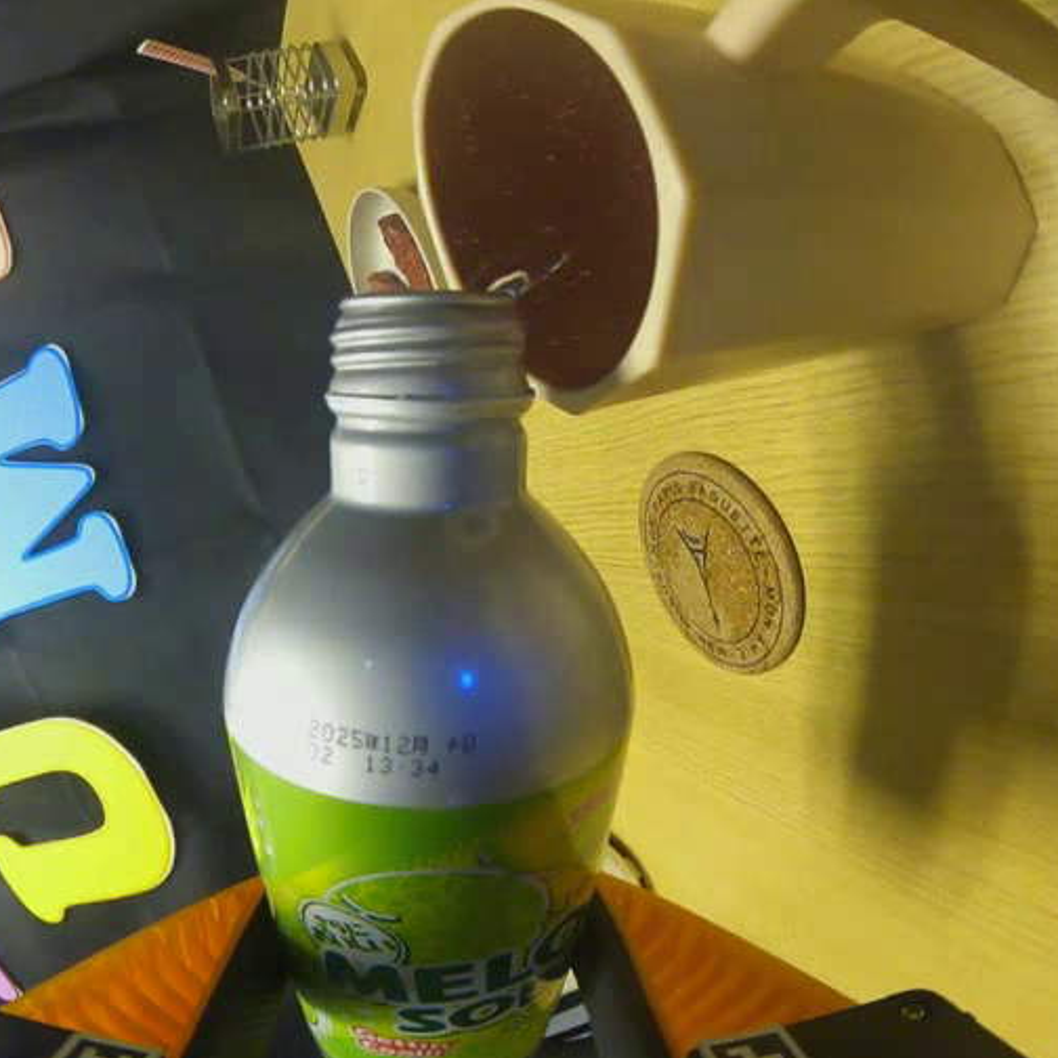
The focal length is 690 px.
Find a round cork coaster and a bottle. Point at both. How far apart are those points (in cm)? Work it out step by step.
Round cork coaster: at (723, 561), depth ≈ 25.9 cm
Bottle: at (425, 666), depth ≈ 8.5 cm
Offset in the image plane ≈ 12.2 cm
Depth offset = 25.9 - 8.5 = 17.4 cm
Total distance = sqrt(offset in the image plane^2 + depth offset^2) = sqrt(12.2^2 + 17.4^2) = 21.3 cm
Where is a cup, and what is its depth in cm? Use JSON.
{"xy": [752, 204], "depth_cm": 7.1}
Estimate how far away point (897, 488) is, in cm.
16.5
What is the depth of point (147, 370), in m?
0.667
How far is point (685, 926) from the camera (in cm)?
11.2
